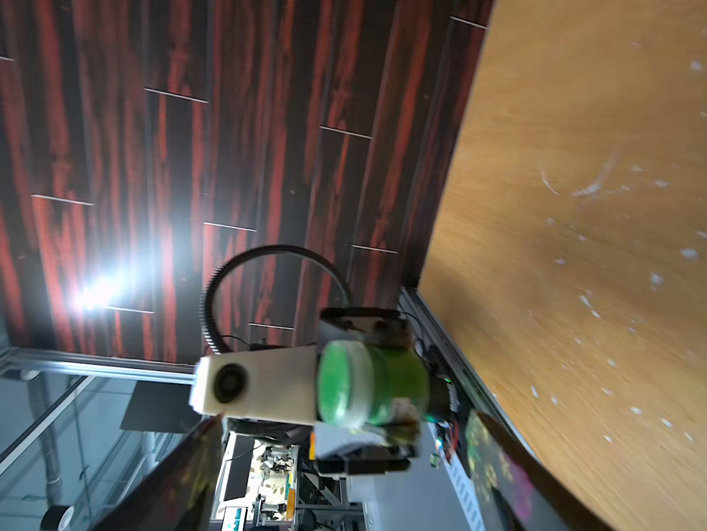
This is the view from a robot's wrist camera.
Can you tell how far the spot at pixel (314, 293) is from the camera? about 74.8 cm
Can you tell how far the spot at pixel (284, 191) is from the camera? about 65.7 cm
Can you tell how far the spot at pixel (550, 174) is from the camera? about 34.9 cm
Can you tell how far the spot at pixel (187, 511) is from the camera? about 7.2 cm
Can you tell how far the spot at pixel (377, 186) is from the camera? about 67.8 cm
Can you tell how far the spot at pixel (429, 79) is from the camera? about 61.4 cm
